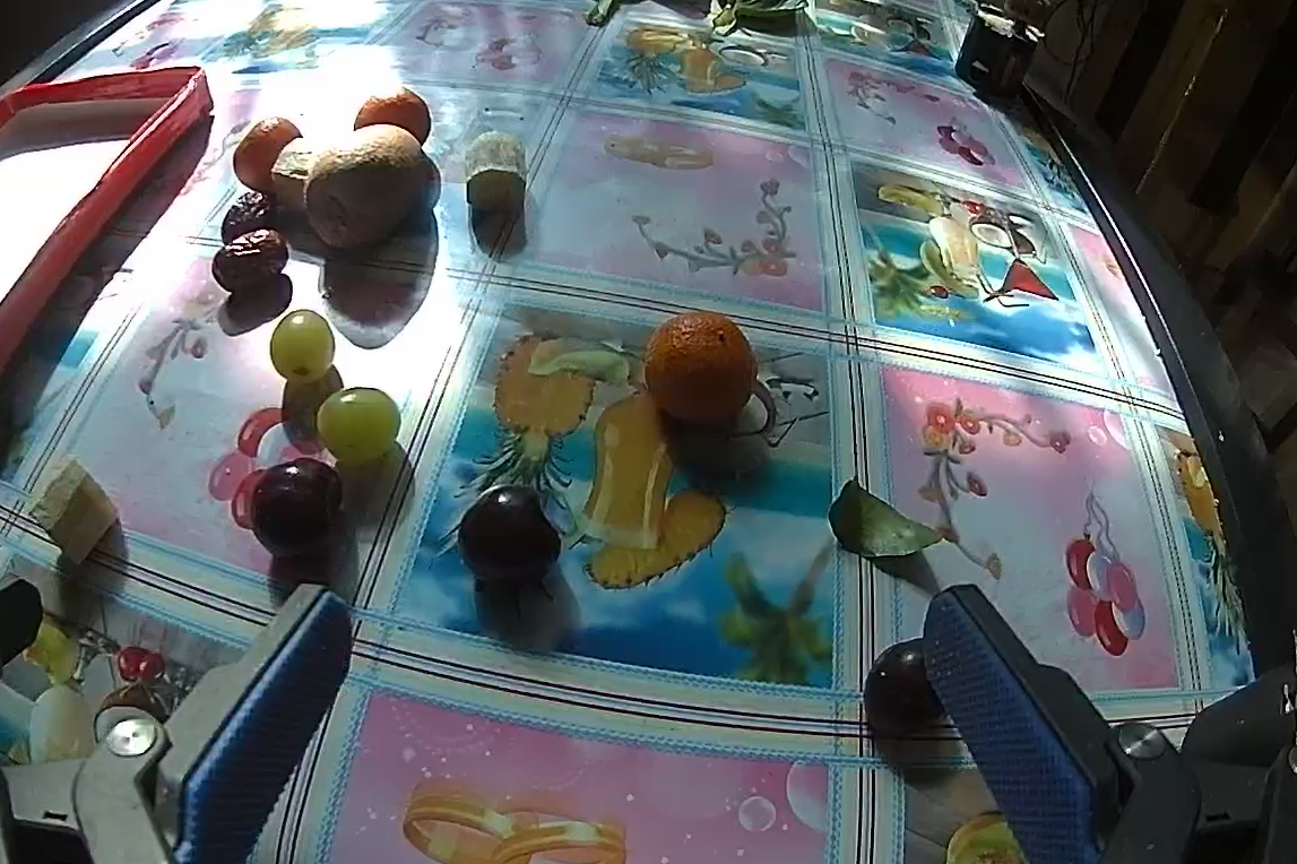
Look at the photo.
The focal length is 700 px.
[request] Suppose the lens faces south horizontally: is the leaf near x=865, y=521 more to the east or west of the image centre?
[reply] west
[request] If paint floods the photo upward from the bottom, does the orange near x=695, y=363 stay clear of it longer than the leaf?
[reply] yes
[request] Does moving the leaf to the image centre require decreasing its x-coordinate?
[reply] yes
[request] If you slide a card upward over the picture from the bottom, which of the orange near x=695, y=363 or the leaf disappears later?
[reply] the orange
